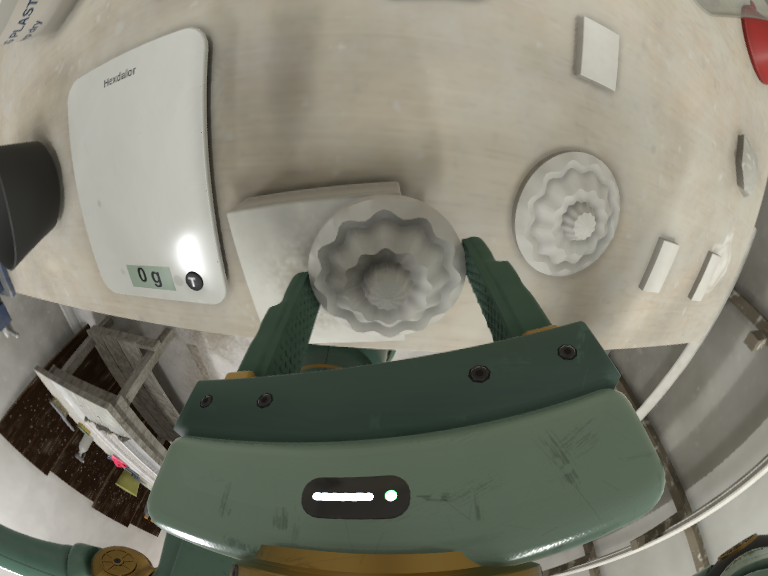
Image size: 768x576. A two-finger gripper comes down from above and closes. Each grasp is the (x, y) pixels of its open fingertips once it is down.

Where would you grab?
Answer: [[632, 274], [679, 254]]

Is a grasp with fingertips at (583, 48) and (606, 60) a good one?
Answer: No

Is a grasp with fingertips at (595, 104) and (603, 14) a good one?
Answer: Yes

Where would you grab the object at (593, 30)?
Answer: [[564, 40], [622, 68]]

